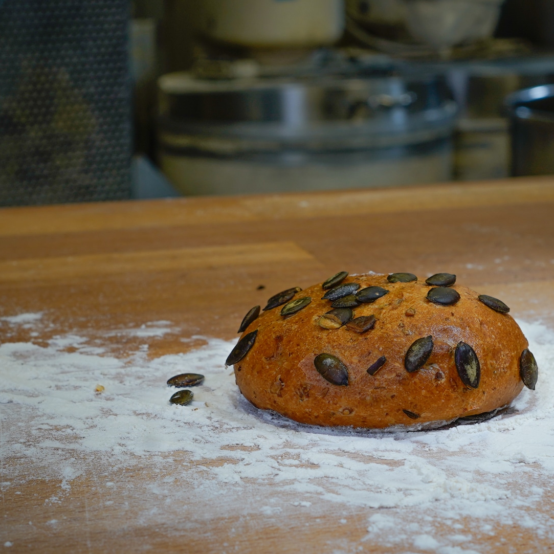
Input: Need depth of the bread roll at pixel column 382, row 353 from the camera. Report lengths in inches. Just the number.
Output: 18.2
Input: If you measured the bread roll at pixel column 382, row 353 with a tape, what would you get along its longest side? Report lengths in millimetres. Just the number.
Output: 100
